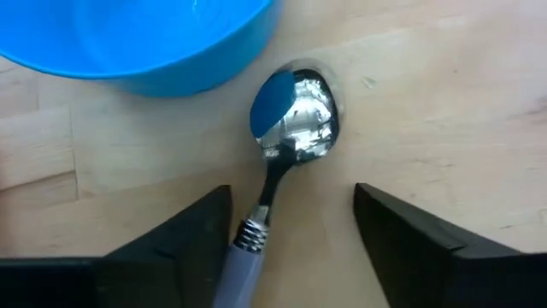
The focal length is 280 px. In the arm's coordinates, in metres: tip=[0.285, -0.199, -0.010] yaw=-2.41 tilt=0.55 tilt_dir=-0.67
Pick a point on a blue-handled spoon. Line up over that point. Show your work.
Blue-handled spoon: at (291, 115)
Spot straight below the gripper: (299, 198)
Error right in the picture: about -0.002 m
Error up in the picture: about 0.029 m
Picture right, in the arm's axes = (cos(yaw), sin(yaw)) = (cos(-2.41), sin(-2.41)) = (-0.744, -0.668)
Picture up, in the arm's axes = (-sin(yaw), cos(yaw)) = (0.668, -0.744)
Move = error right * picture right + error up * picture up = -0.002 * (-0.744, -0.668) + 0.029 * (0.668, -0.744) = (0.021, -0.020) m
Target = tip + move = (0.285, -0.199) + (0.021, -0.020) = (0.306, -0.219) m
Distance to move = sqrt(0.021^2 + (-0.020)^2) = 0.029 m
Lined up before moving (within 0.02 m)? 0.029 >= 0.02, so no
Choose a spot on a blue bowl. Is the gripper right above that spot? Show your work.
Blue bowl: at (127, 38)
Spot straight below the gripper: (299, 198)
Error right in the picture: about -0.075 m
Error up in the picture: about 0.069 m
Picture right, in the arm's axes = (cos(yaw), sin(yaw)) = (cos(-2.41), sin(-2.41)) = (-0.744, -0.668)
Picture up, in the arm's axes = (-sin(yaw), cos(yaw)) = (0.668, -0.744)
Move = error right * picture right + error up * picture up = -0.075 * (-0.744, -0.668) + 0.069 * (0.668, -0.744) = (0.102, -0.001) m
Target = tip + move = (0.285, -0.199) + (0.102, -0.001) = (0.387, -0.200) m
Distance to move = sqrt(0.102^2 + (-0.001)^2) = 0.102 m
Lined up (within 0.02 m)? 0.102 >= 0.02, so no
